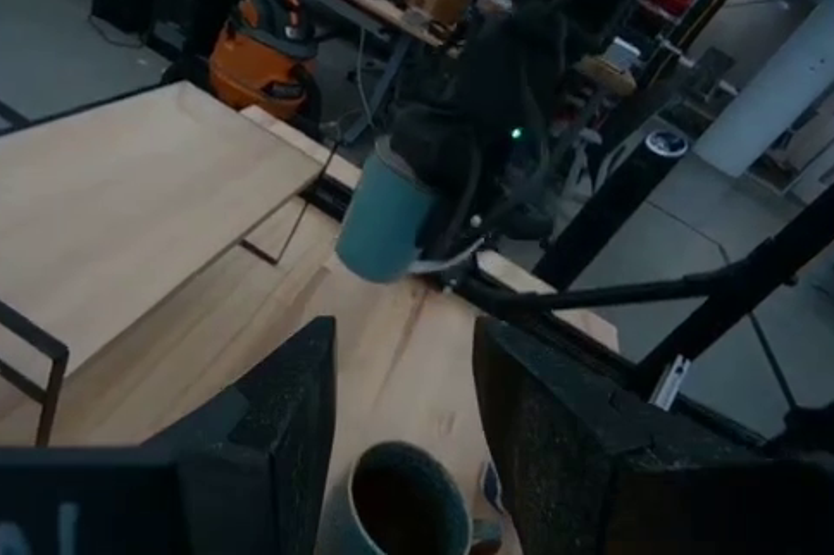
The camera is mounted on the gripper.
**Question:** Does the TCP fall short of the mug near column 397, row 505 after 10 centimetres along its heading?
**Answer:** Yes.

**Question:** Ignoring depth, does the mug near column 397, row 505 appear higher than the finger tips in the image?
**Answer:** No.

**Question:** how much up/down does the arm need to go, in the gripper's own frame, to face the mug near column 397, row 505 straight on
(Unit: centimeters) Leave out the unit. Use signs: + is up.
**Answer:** -29.5

